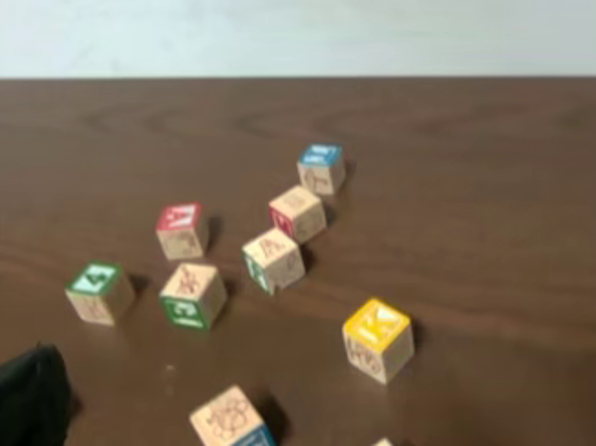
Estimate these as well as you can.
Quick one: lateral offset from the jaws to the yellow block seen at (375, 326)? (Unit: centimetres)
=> right: 1.3
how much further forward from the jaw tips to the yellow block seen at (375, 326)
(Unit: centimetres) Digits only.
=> 20.5
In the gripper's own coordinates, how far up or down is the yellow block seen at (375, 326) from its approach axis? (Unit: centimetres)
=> down: 15.0
